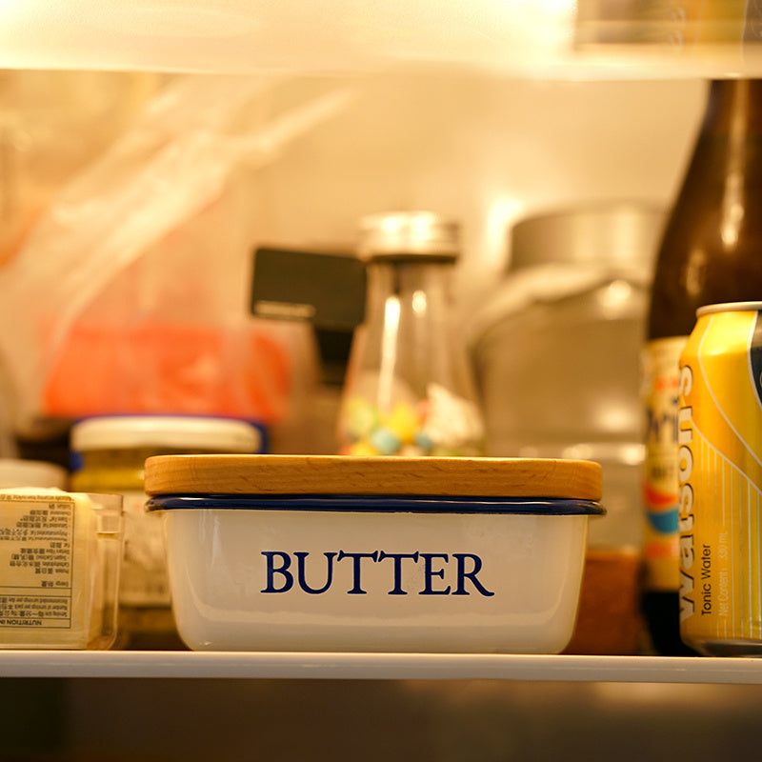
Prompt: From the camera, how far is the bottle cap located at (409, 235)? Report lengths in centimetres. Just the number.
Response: 70.6

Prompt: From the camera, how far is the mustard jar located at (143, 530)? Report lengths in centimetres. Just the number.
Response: 63.2

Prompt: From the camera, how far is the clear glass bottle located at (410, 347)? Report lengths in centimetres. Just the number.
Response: 71.1

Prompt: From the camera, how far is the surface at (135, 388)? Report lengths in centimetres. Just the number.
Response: 70.7

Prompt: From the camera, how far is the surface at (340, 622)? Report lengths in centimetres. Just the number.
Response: 54.5

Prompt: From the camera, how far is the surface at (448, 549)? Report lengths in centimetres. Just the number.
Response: 54.8

